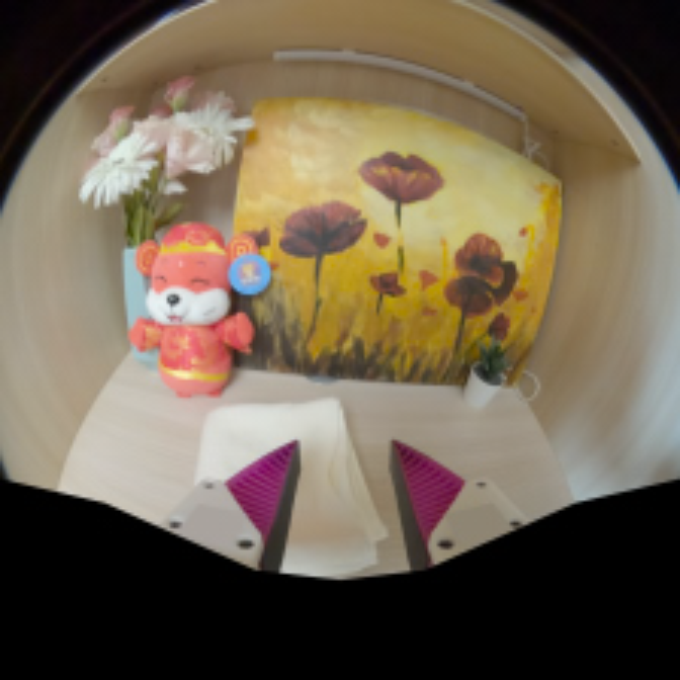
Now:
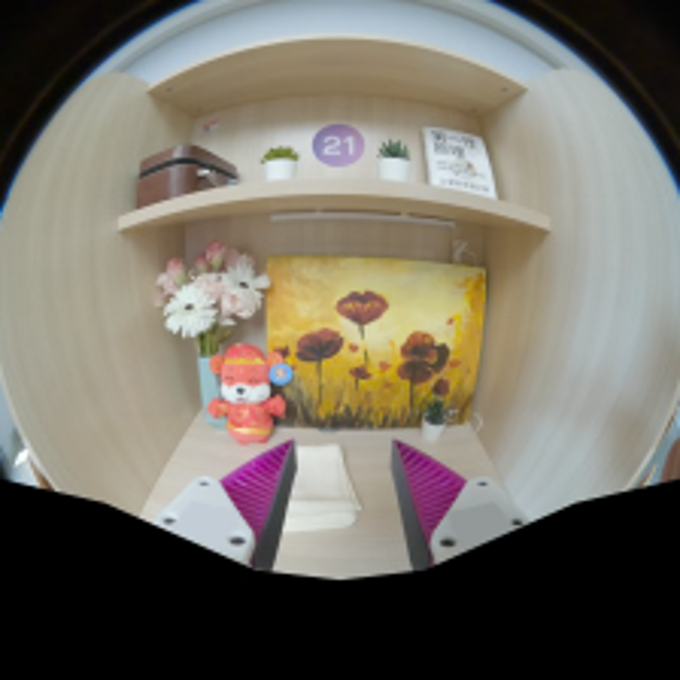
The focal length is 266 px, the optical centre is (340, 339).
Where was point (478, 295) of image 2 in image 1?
[553, 211]
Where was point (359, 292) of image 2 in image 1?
[400, 155]
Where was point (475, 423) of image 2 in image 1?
[528, 387]
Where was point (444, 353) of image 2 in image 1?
[511, 277]
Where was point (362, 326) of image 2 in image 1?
[400, 206]
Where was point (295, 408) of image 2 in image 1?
[271, 338]
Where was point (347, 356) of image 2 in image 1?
[369, 253]
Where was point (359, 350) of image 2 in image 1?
[391, 246]
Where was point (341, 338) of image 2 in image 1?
[362, 221]
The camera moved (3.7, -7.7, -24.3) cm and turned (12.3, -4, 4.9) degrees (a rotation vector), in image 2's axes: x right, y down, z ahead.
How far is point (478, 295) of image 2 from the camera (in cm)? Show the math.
In image 1: (553, 211)
Lens distortion: too large to triangulate
Estimated depth ≈ 53.8 cm
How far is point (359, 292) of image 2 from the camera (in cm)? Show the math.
In image 1: (400, 155)
Lens distortion: too large to triangulate
Estimated depth ≈ 54.6 cm
